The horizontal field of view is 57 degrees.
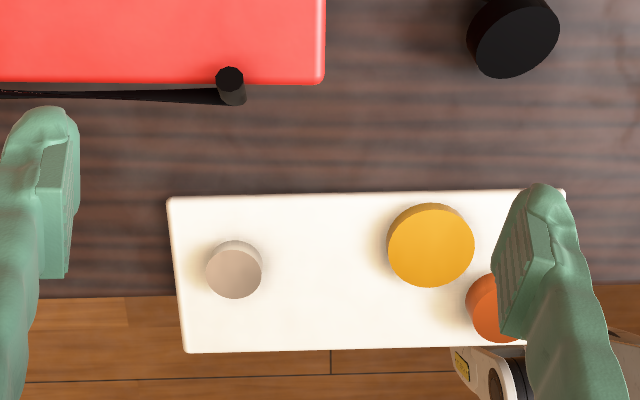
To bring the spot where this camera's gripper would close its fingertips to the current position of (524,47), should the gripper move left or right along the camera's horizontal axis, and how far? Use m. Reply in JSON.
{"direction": "right", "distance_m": 0.121}

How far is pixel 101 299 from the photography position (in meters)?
1.269

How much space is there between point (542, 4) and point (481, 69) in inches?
1.80

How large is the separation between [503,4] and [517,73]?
46mm

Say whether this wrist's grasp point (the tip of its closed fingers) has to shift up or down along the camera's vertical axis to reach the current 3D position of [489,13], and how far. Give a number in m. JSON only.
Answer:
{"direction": "up", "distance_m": 0.099}

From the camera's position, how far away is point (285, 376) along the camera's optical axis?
1.355 m

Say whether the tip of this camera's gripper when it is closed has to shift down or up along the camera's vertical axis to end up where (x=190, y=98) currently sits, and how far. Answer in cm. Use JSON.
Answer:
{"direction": "up", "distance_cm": 4.3}

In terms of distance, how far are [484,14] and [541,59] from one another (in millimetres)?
47

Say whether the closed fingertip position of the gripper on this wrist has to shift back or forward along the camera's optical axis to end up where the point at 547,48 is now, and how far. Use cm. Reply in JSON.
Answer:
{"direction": "forward", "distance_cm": 15.7}

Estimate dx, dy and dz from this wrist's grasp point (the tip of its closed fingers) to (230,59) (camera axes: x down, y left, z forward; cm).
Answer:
(-5.8, 3.2, 7.4)

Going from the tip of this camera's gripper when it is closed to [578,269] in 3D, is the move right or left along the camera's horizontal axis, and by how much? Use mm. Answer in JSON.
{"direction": "right", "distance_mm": 70}

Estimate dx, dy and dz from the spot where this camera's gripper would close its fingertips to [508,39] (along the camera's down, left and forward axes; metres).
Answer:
(-0.086, -0.110, 0.146)

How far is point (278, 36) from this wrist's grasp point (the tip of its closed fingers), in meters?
0.099

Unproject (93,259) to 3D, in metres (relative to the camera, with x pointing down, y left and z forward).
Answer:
(0.040, 0.154, 0.399)

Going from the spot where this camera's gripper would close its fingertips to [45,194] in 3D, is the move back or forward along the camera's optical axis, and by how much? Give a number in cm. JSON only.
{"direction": "back", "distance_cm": 4.7}

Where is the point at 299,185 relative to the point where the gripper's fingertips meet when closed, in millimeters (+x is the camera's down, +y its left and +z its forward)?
(-7, 7, 206)

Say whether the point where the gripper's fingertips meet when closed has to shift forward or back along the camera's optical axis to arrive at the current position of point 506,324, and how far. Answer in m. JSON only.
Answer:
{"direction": "back", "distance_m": 0.024}

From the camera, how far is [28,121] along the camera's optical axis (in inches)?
5.89

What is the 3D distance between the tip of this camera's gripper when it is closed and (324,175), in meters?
0.205

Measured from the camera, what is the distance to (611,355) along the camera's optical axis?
0.118 m
